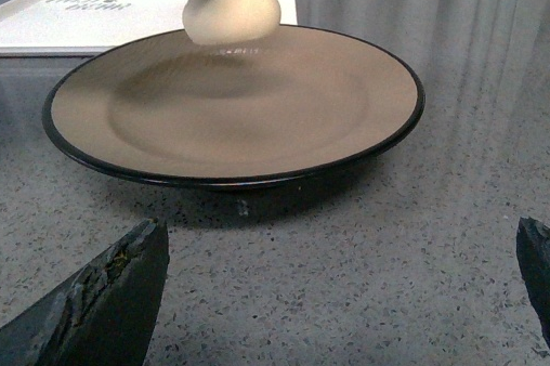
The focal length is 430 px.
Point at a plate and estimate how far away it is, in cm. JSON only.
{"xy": [296, 102], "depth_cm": 30.1}
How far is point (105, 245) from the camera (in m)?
0.211
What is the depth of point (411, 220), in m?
0.228
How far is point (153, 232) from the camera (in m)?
0.094
